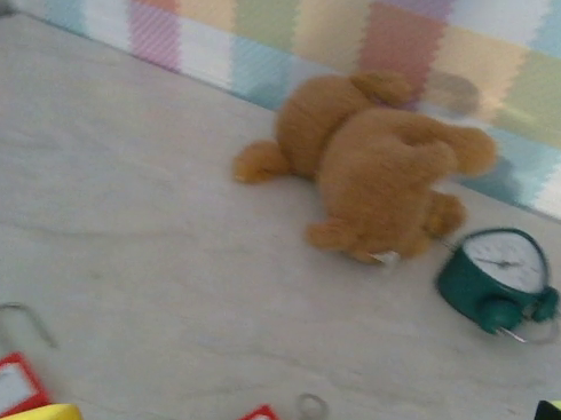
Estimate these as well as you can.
The distance from the dark green round alarm clock located at [495, 278] to the brown plush teddy bear located at [374, 156] is 14 cm.
The real-world width of the dark green round alarm clock is close to 11 cm.
